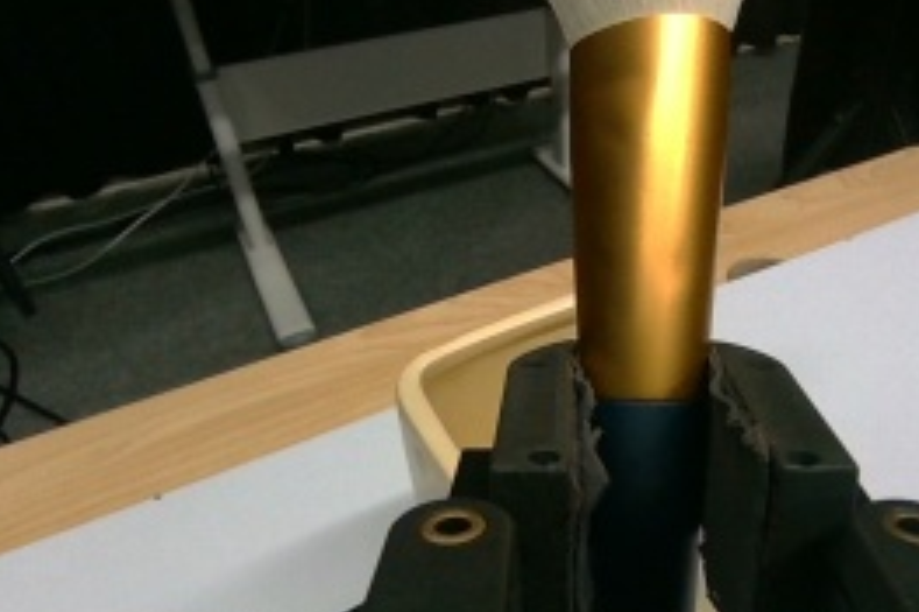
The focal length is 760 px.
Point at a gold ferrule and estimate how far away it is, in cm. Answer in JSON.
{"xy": [648, 68], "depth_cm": 8.2}
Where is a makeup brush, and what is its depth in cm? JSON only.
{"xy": [644, 15], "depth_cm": 8.3}
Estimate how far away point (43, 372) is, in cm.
138.7
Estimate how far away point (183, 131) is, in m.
1.912
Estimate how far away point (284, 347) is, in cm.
139.1
